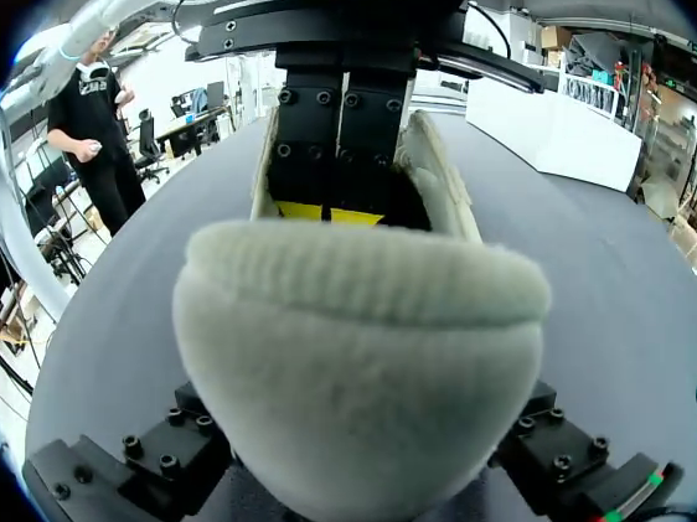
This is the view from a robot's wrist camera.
Of pixel [486, 197] and pixel [366, 205], the more remote from the camera is pixel [486, 197].
Pixel [398, 336] has a depth from the camera of 0.039 metres.
Comparing how far pixel [181, 252] and pixel [461, 101] are from the camera, the farther is pixel [461, 101].
